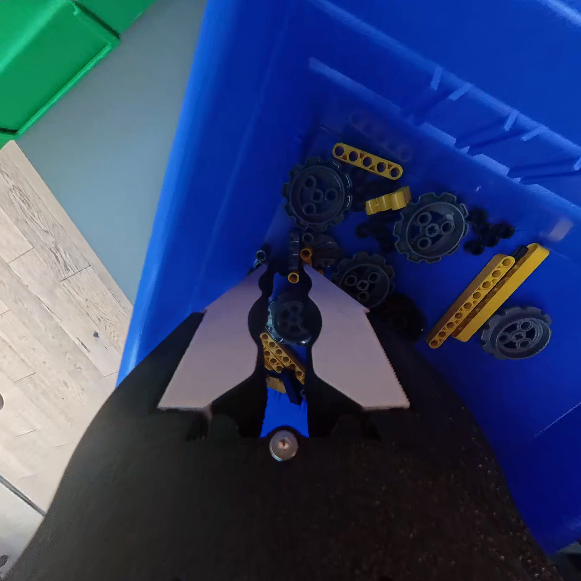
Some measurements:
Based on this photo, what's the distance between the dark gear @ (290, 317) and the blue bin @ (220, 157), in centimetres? Around 11.4 cm, point to point.
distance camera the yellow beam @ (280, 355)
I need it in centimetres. Estimated at 18.2 cm.
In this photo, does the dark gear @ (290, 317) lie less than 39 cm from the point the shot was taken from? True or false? True.
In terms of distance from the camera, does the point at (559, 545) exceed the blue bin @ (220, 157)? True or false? True.
